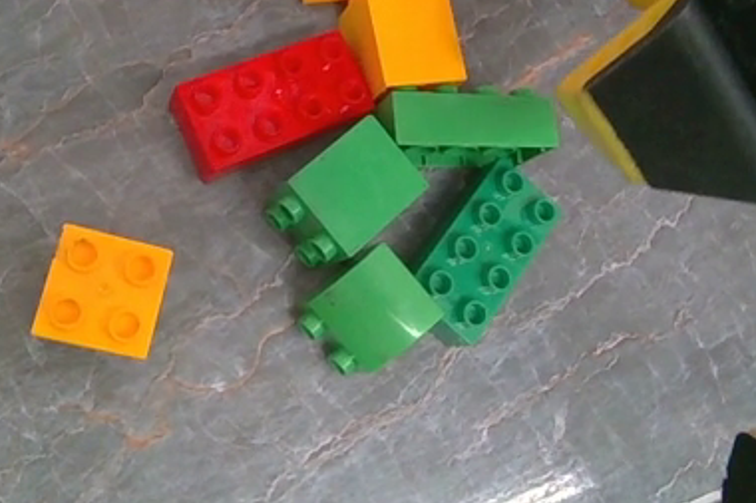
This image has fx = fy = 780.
- A gripper sweeps horizontally across the image from the left edge to the right edge. Which does it pass first, the green brick seen at x=359, y=185 or the orange lego seen at x=106, y=281?
1: the green brick
2: the orange lego
- 2
- If the wrist rolled 180 degrees so the camera is upside down, would the orange-yellow lego seen at x=398, y=26 show up to the right or left of the orange lego seen at x=106, y=281?
1: left
2: right
- 1
